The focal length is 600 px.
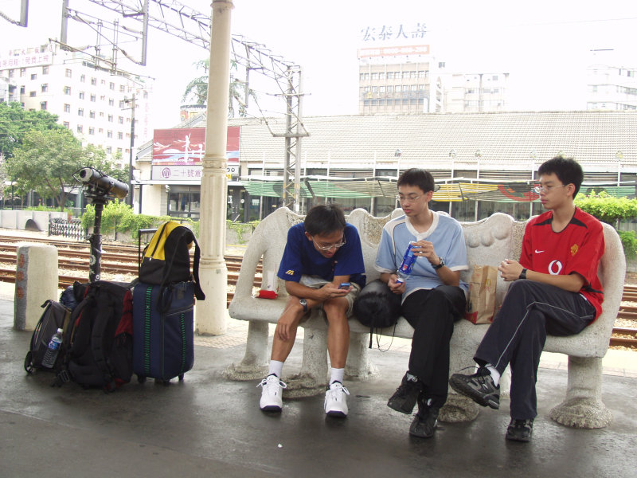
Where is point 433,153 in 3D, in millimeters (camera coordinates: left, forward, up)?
(-5946, 31000, 4424)

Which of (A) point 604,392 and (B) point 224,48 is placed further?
(B) point 224,48

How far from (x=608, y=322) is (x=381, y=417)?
1.37 meters

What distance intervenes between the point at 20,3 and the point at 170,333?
699cm

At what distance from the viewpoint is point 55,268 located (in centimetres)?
598

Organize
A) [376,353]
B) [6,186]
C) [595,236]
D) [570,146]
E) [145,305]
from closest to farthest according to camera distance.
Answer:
[595,236], [145,305], [376,353], [570,146], [6,186]

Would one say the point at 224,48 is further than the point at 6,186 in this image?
No

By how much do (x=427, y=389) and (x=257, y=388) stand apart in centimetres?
129

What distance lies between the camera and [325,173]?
99.9 feet

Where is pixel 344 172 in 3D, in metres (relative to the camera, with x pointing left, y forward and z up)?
(-1.30, 30.05, 3.33)

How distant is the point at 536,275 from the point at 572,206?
49cm

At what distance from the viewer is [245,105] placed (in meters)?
20.3

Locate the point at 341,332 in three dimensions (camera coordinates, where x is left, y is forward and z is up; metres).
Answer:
(-0.14, 3.60, -0.56)

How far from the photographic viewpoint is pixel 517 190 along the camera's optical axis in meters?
23.3

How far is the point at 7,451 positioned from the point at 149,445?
2.06ft

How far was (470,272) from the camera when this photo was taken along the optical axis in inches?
154

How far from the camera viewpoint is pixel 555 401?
3.91 meters

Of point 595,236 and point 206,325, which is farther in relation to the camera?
point 206,325

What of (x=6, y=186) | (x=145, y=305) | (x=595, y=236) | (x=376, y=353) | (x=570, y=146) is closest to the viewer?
(x=595, y=236)

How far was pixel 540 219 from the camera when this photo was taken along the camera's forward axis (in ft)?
11.6

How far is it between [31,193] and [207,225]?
171ft

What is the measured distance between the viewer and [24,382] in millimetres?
3953

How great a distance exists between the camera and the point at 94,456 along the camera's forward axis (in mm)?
2756
